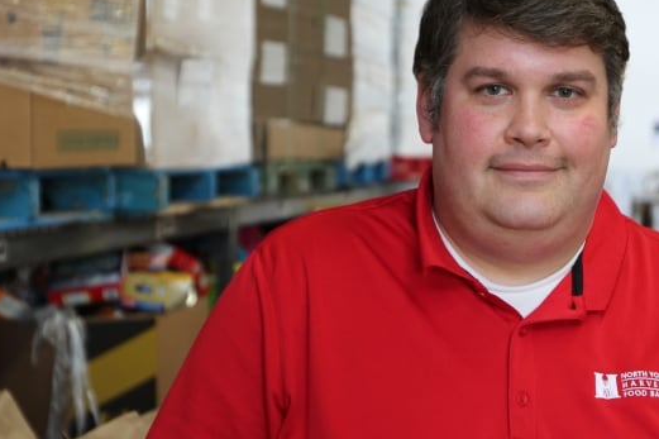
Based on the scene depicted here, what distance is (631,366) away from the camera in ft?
6.05

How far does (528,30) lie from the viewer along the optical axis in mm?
1815

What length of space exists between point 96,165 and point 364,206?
146 centimetres

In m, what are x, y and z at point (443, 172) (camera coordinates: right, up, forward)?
(0.19, 0.08, 1.92)

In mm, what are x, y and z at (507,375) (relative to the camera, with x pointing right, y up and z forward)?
(285, -248, 1794)

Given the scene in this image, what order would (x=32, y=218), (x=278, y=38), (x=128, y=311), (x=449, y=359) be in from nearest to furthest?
(x=449, y=359), (x=32, y=218), (x=128, y=311), (x=278, y=38)

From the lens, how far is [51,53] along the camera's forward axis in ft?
10.1

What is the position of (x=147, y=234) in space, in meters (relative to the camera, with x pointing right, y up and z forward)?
(-0.63, -0.05, 3.88)

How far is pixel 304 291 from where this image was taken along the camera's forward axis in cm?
190

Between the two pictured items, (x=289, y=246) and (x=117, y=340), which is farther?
(x=117, y=340)

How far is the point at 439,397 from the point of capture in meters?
1.80

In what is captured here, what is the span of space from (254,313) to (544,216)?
1.64ft

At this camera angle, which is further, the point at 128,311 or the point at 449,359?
the point at 128,311

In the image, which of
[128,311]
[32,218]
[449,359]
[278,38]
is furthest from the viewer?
[278,38]

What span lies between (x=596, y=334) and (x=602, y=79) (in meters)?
0.43

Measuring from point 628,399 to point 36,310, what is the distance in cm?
224

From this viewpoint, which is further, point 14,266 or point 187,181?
point 187,181

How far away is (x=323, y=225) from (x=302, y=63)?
2.97 meters

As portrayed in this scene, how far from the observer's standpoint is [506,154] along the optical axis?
6.01 ft

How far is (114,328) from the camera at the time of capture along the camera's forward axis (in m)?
3.47

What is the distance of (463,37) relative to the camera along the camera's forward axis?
6.18 feet

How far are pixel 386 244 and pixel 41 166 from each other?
1434 millimetres

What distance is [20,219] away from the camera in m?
3.10
